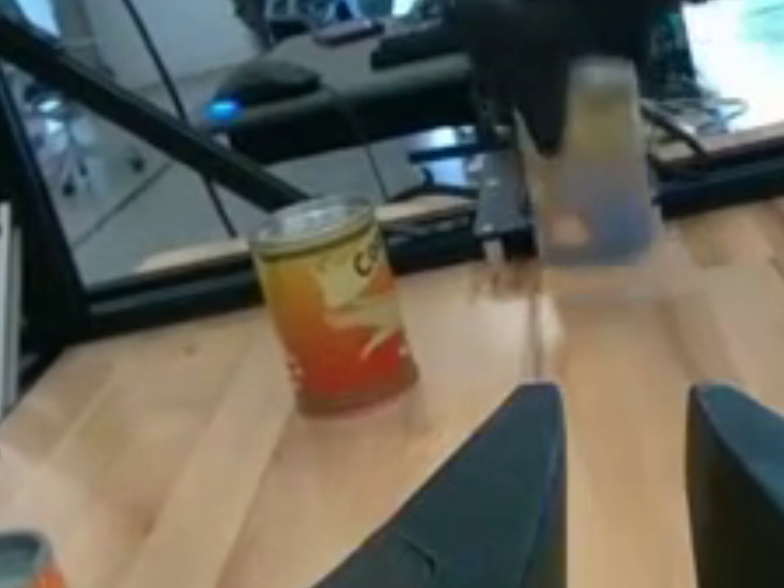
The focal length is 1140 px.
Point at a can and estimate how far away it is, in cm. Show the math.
Position in the image: (316, 243)
Edge pixels: (305, 206), (362, 404)
Size in pixels = sqrt((362 - 305)^2 + (404 - 206)^2) = 206 px
Physical size ≈ 10.6 cm
Distance from the camera = focal length * physical size / size in pixels = 1140 * 10.6 / 206 = 58.7 cm
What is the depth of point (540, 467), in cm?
8.5
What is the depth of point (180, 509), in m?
0.534
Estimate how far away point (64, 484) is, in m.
0.586
